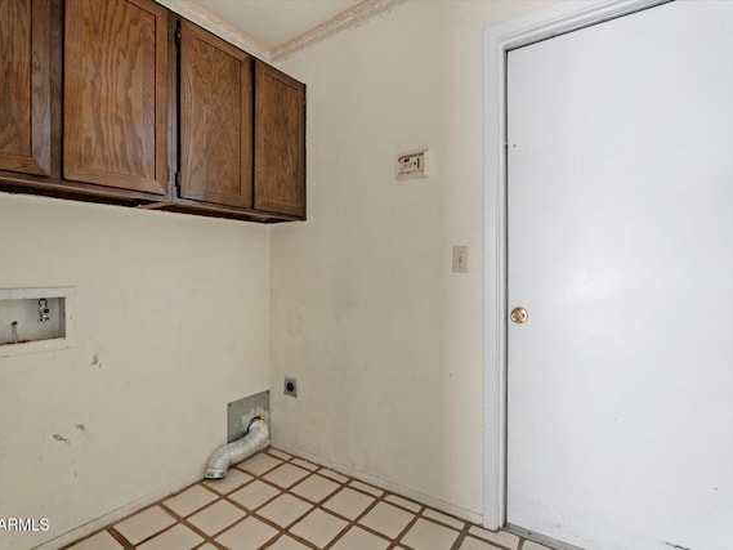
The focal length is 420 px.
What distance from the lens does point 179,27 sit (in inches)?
65.8

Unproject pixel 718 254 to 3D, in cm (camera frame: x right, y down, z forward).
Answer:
(115, -7, 136)

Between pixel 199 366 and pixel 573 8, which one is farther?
pixel 199 366

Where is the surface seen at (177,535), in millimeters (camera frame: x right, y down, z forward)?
(-753, 1035, 1658)

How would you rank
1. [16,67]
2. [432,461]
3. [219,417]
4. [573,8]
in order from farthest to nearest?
[219,417] → [432,461] → [573,8] → [16,67]

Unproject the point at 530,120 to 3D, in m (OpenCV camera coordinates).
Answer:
(0.65, -0.62, 1.66)

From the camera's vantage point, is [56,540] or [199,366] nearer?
[56,540]

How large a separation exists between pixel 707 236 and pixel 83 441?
95.0 inches

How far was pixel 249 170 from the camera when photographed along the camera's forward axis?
196 cm

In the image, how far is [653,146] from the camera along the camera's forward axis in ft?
4.72

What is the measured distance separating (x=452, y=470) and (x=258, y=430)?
1.10 metres

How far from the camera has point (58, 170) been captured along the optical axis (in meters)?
1.36

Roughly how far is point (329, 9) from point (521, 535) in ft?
8.25

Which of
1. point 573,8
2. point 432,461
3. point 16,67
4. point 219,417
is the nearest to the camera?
point 16,67

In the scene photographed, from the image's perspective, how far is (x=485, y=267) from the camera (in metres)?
1.70

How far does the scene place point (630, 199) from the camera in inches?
58.3

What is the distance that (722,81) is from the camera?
1.34 metres

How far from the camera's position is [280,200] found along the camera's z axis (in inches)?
83.5

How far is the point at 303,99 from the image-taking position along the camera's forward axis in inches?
89.1

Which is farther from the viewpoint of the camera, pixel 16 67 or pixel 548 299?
pixel 548 299

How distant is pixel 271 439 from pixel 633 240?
2094 mm

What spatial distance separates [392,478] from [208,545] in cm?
82

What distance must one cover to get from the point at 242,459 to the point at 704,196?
2.31 m
